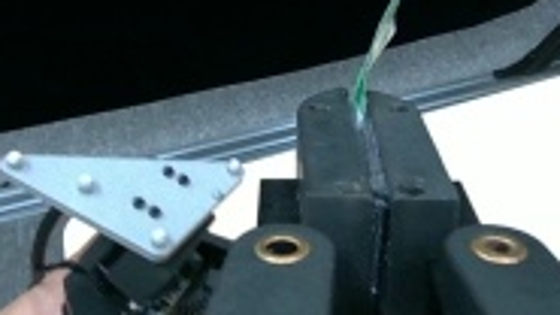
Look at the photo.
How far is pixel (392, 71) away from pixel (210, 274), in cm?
123.1 cm
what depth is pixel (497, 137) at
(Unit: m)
0.535 m
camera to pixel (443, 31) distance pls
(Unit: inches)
58.4 in
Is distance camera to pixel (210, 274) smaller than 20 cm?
no
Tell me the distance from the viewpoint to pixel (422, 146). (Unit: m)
0.094 m
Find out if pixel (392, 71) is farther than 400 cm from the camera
no
